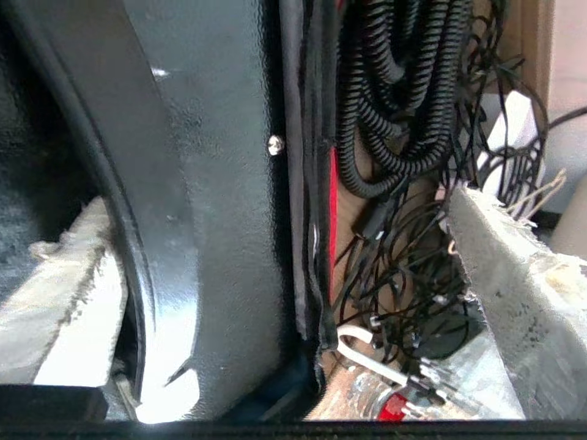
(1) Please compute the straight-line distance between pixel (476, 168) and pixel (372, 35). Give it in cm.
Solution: 27.9cm
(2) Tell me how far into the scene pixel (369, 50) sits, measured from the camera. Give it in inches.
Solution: 13.3in
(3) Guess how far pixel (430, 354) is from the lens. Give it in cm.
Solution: 53.0cm
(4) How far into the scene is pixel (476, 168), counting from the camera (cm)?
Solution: 53.5cm
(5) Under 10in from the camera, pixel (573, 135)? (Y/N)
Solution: N
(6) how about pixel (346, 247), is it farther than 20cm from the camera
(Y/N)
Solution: Y
